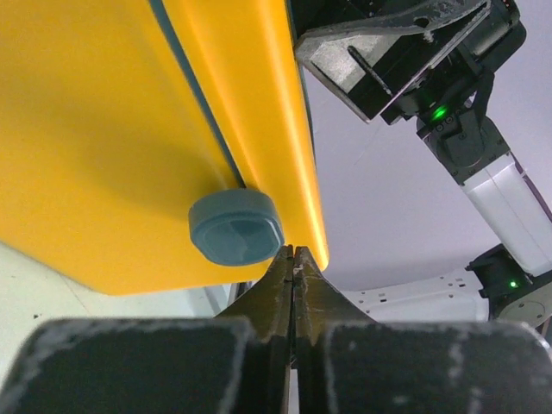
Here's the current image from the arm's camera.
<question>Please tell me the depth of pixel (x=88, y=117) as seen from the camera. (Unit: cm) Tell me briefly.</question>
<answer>I'd say 12.0 cm.</answer>
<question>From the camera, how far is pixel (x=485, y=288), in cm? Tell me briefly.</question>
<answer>Around 45.9 cm.</answer>
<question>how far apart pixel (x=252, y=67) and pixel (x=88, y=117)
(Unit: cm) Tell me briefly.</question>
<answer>Estimated: 5.5 cm.</answer>
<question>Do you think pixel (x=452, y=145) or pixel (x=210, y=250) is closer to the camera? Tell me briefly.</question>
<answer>Pixel (x=210, y=250).</answer>
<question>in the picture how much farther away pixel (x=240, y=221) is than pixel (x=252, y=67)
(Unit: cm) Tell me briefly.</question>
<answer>The gap is 3.6 cm.</answer>
